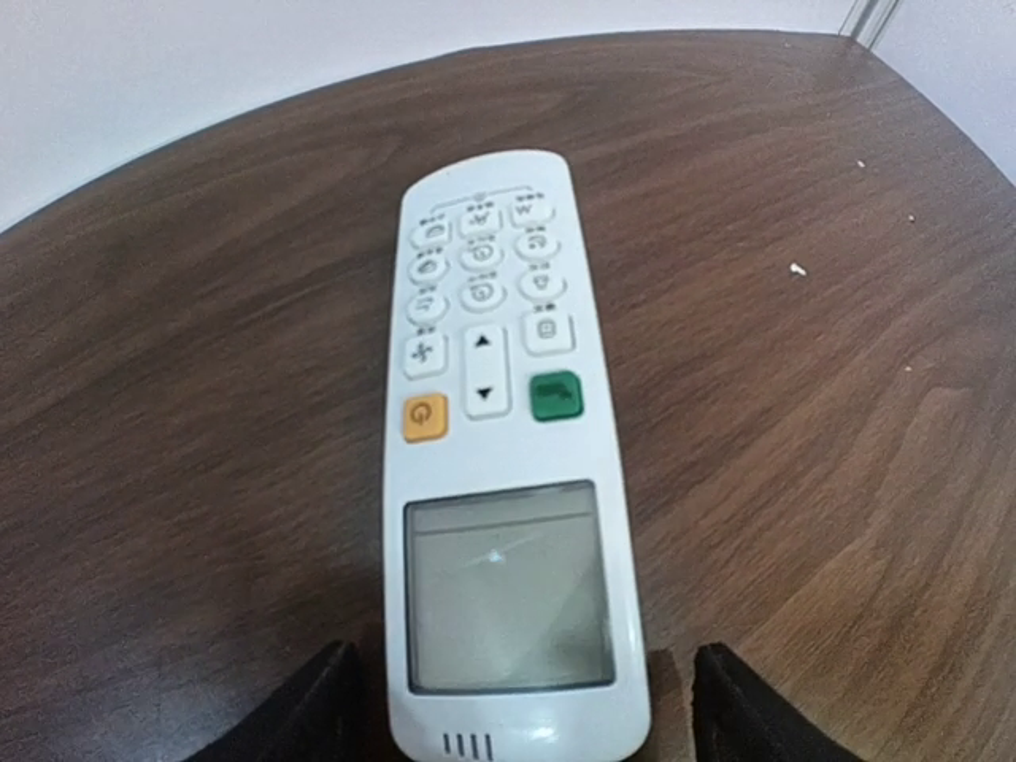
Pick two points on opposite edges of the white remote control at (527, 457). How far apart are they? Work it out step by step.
True size ≈ 4.3 cm
Opposite edges: (385, 462), (618, 454)
Size in the image = √((618 - 385)² + (462 - 454)²) = 233 px
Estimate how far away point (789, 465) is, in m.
0.131
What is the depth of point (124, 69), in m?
0.134
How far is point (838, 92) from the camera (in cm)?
25.3
